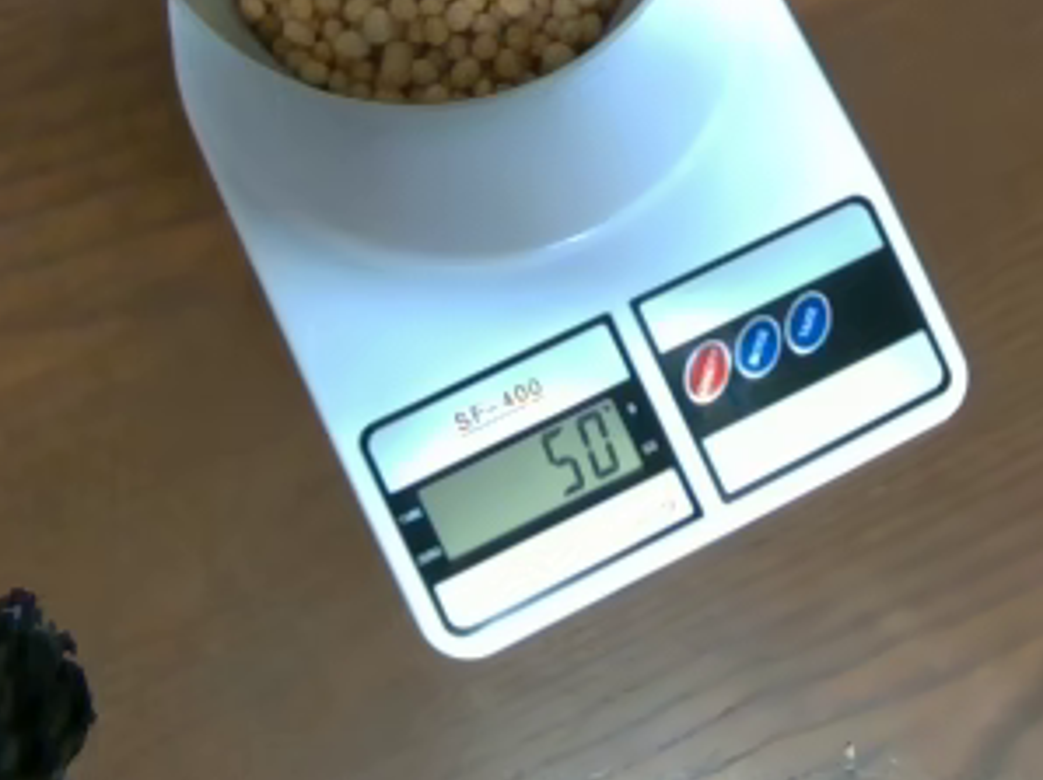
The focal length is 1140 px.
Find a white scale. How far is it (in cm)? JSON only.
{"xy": [603, 379], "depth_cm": 28.1}
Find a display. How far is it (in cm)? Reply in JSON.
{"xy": [565, 459], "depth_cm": 27.9}
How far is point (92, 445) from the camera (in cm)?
28.8
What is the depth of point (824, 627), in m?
0.294
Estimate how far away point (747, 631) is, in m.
0.292
